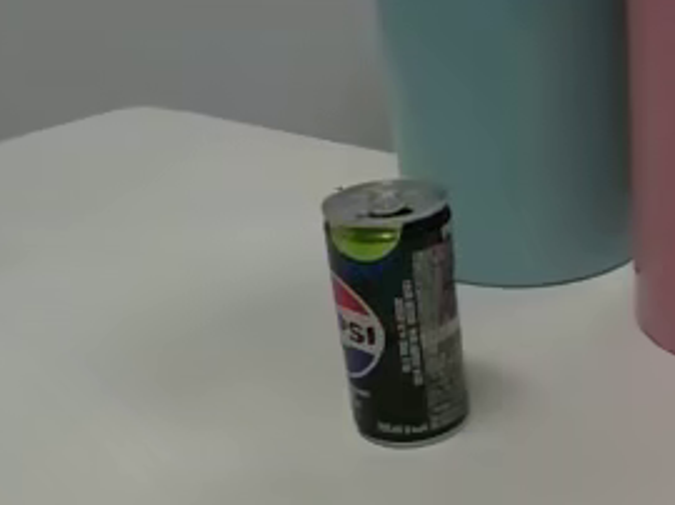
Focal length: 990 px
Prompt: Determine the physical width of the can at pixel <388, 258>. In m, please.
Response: 0.050 m

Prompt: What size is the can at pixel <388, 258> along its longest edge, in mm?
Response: 113 mm

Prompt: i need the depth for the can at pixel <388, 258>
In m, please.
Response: 0.384 m

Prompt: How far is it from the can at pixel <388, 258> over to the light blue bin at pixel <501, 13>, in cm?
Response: 17.7 cm

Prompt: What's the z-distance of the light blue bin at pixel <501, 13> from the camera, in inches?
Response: 19.3 in

